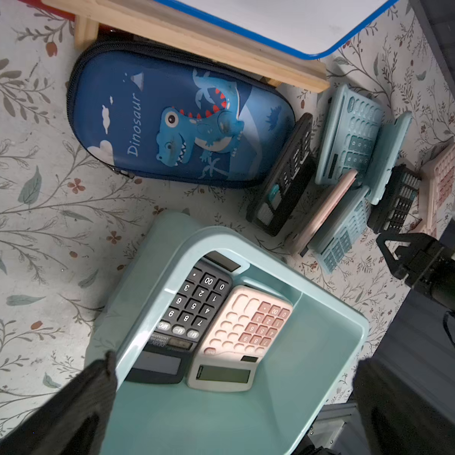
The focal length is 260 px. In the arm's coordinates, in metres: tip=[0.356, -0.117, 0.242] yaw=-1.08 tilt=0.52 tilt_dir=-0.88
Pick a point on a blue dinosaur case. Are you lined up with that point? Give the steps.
Blue dinosaur case: at (167, 114)
Spot straight below the gripper: (167, 267)
Error right in the image ≈ 0.038 m
Error up in the image ≈ 0.088 m
Image right, in the arm's axes = (cos(yaw), sin(yaw)) = (cos(-1.08), sin(-1.08)) = (0.471, -0.882)
Image up, in the arm's axes = (-sin(yaw), cos(yaw)) = (0.882, 0.471)
Move = error right · image right + error up · image up = 0.038 · (0.471, -0.882) + 0.088 · (0.882, 0.471) = (0.096, 0.008) m
Goal = tip + move = (0.356, -0.117) + (0.096, 0.008) = (0.452, -0.109) m
Length of the move = √(0.096² + 0.008²) = 0.096 m
Lined up (within 0.02 m)? 0.096 ≥ 0.02, so no
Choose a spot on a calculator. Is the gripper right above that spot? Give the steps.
Calculator: at (165, 357)
Spot straight below the gripper: (167, 267)
Error right in the image ≈ 0.009 m
Error up in the image ≈ -0.166 m
Image right, in the arm's axes = (cos(yaw), sin(yaw)) = (cos(-1.08), sin(-1.08)) = (0.471, -0.882)
Image up, in the arm's axes = (-sin(yaw), cos(yaw)) = (0.882, 0.471)
Move = error right · image right + error up · image up = 0.009 · (0.471, -0.882) + (-0.166) · (0.882, 0.471) = (-0.142, -0.086) m
Goal = tip + move = (0.356, -0.117) + (-0.142, -0.086) = (0.214, -0.203) m
Length of the move = √((-0.142)² + (-0.086)²) = 0.166 m
Lined up (within 0.02 m)? 0.166 ≥ 0.02, so no
